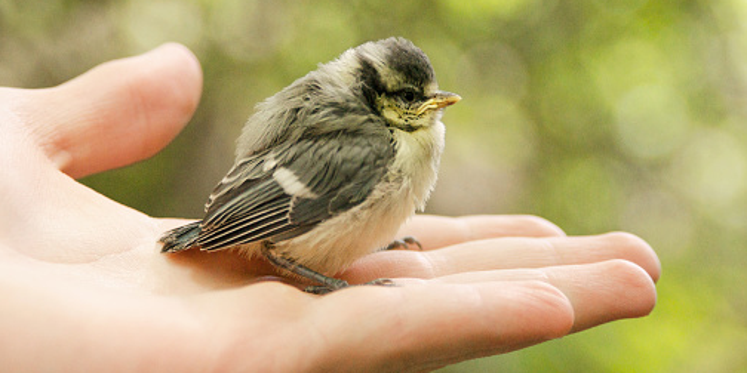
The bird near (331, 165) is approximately 5.2 centimeters in width.
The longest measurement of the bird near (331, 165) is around 8.5 centimeters.
